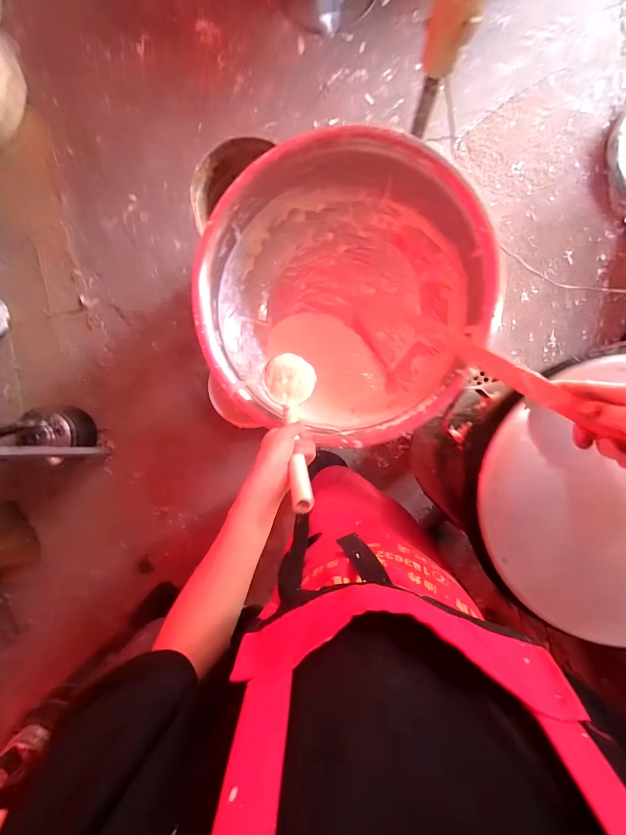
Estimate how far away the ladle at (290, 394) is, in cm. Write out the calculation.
Opposite edges: (279, 354), (312, 506)
True size ≈ 22.4 cm
Size in the image = sqrt((312 - 279)^2 + (506 - 354)^2) = 156 px
Focal length ≈ 330 px
Distance = focal length * true size / size in the image = 330 * 22.4 / 156 = 47.4 cm
